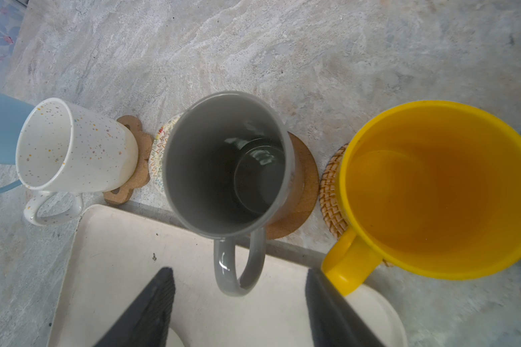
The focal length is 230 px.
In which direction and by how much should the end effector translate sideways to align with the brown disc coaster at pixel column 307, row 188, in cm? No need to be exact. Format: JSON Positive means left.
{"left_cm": -7}

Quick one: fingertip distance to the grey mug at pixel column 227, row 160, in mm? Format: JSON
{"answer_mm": 132}

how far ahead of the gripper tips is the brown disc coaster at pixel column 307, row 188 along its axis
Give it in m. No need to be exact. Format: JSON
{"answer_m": 0.12}

